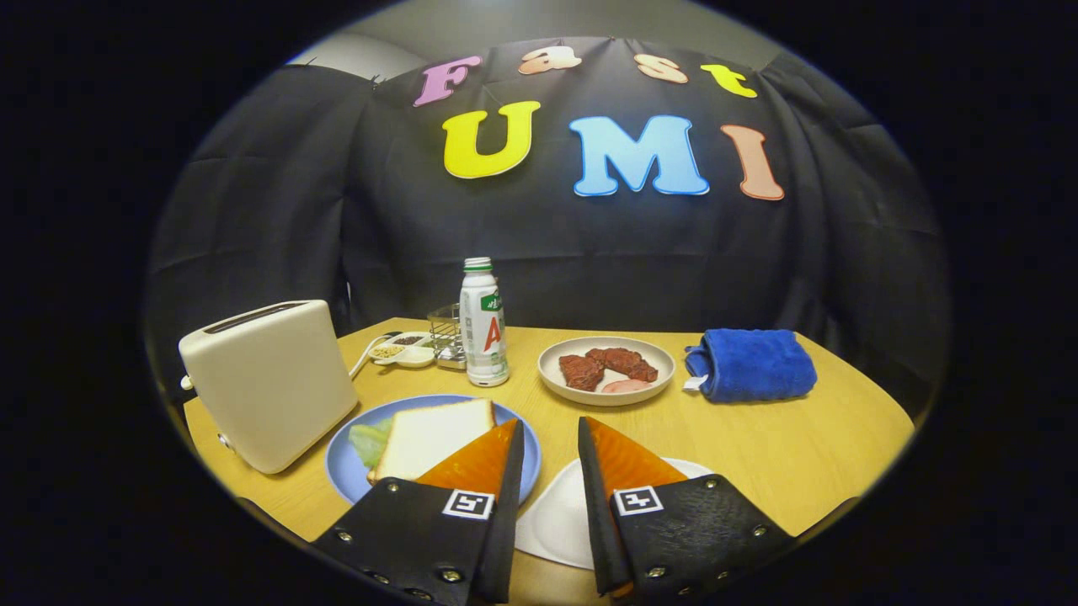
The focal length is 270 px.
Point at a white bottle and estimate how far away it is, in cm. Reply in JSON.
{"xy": [481, 300], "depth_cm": 35.3}
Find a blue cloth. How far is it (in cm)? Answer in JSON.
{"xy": [754, 363], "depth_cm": 27.0}
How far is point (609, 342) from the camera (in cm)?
47.6
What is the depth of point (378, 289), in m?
0.79
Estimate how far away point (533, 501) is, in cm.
16.6
